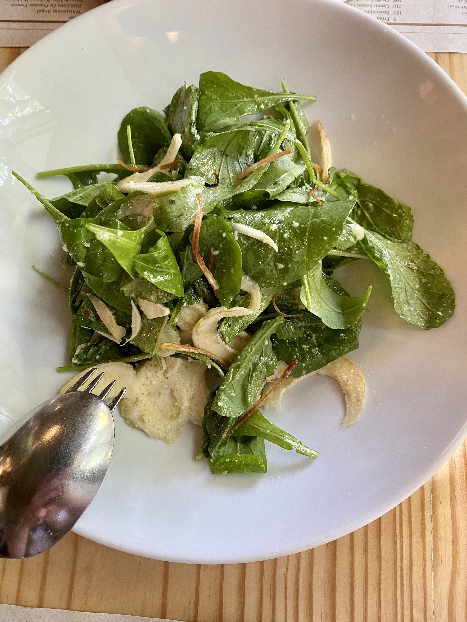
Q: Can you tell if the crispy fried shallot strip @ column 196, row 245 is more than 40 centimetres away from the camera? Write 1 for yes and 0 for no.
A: 0
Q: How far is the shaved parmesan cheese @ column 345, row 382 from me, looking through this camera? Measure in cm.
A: Roughly 26.1 centimetres from the viewpoint.
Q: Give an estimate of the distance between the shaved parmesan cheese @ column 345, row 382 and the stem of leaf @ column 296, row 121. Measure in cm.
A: Estimated: 13.3 centimetres.
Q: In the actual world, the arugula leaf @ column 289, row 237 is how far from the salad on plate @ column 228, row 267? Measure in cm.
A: Approximately 3.0 centimetres.
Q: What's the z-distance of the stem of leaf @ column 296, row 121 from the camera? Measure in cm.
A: I'd estimate 27.1 centimetres.
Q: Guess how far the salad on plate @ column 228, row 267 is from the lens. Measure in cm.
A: Estimated at 23.6 centimetres.
